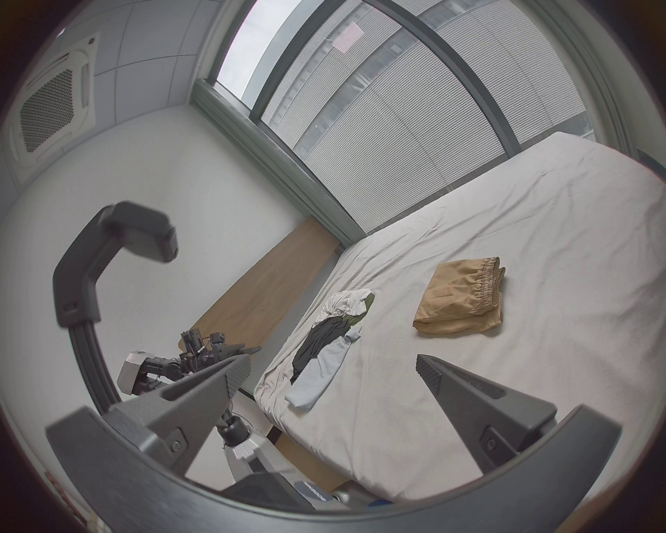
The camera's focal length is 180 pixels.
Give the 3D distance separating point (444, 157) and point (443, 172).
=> 0.105m
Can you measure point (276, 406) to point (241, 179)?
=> 1.687m
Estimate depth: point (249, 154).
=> 1.466m
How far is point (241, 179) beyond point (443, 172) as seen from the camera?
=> 0.343m
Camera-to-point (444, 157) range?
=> 1.007m
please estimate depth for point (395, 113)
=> 0.965m
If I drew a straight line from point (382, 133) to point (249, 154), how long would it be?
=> 1.223m
